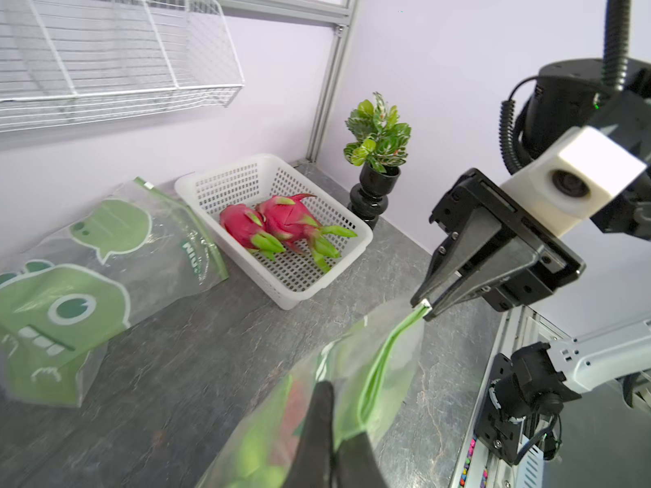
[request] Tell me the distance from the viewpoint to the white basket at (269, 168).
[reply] 27.3 in
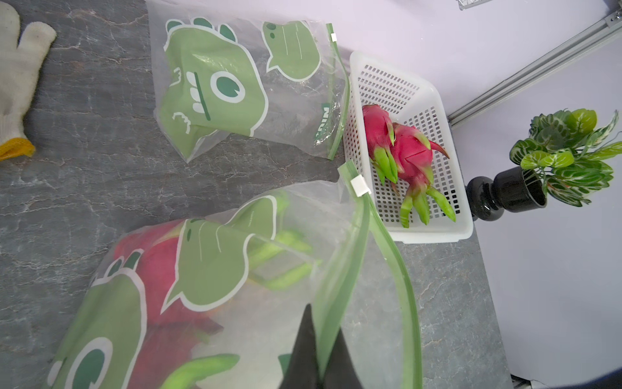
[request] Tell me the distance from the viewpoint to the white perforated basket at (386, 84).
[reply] 19.9 in
